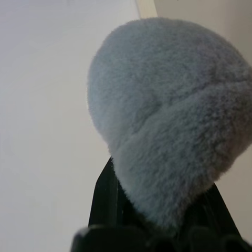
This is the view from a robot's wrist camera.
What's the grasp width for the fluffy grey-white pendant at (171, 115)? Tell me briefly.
About 5.9 cm.
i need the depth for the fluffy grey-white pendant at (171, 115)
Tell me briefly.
The depth is 5.7 cm.
